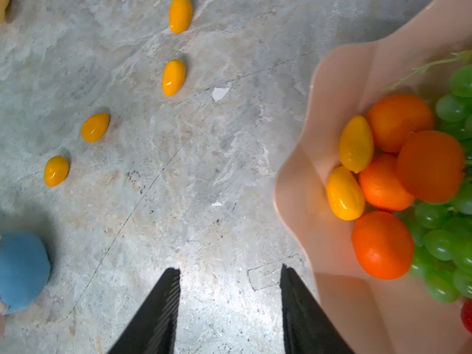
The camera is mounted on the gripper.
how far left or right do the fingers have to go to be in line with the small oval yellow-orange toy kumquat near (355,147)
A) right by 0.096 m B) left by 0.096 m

A) right by 0.096 m

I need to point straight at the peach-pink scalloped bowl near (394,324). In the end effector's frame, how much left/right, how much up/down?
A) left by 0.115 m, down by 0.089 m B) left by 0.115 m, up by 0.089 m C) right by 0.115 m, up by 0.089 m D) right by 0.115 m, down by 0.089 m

D) right by 0.115 m, down by 0.089 m

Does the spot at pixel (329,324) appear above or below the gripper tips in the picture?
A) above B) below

B) below

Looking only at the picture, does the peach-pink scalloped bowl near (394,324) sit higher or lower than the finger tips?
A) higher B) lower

B) lower

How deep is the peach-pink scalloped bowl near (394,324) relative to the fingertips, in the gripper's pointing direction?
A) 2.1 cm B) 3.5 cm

B) 3.5 cm

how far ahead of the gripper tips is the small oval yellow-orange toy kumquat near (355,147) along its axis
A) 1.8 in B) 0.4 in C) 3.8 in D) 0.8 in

C) 3.8 in

